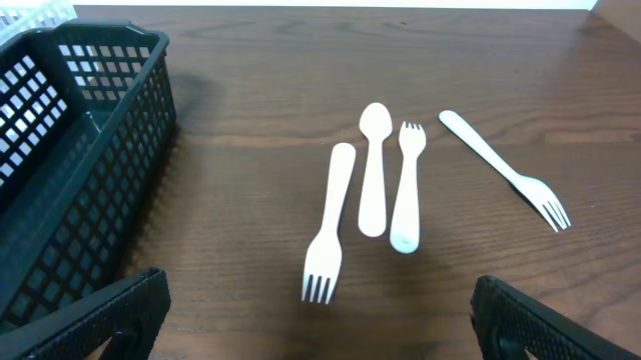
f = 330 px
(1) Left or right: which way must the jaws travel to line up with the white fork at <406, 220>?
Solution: Right
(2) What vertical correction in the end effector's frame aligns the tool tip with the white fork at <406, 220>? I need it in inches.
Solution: Down: 2.7 in
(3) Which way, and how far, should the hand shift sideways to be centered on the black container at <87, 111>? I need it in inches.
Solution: Left: 9.4 in
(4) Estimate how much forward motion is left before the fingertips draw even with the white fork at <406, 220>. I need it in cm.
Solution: 15.5 cm
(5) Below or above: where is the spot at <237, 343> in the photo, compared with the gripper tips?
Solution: Below
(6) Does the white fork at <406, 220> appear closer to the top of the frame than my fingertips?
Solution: Yes
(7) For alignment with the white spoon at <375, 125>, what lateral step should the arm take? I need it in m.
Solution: Right: 0.058 m
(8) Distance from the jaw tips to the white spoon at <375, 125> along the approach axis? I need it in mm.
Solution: 260 mm
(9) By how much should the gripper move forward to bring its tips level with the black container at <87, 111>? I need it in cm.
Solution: 25.7 cm
